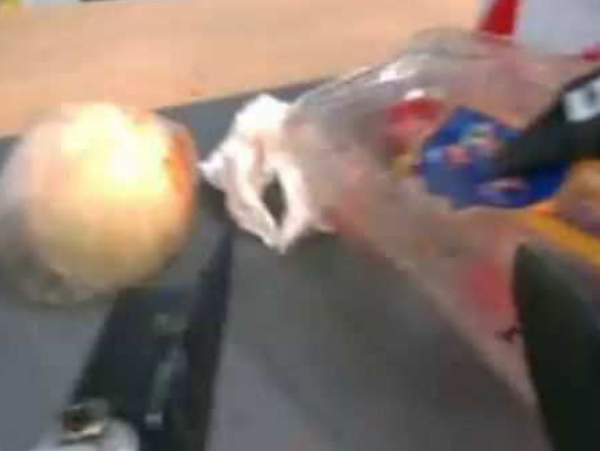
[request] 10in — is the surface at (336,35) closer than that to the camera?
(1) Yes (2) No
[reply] 2
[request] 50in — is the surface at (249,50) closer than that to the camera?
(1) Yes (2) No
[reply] 1
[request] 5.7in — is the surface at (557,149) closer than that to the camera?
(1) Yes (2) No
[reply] 2
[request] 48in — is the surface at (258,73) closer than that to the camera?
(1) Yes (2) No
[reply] 1
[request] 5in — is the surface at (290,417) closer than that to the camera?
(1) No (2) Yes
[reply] 1
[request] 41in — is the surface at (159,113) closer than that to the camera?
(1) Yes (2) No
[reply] 1
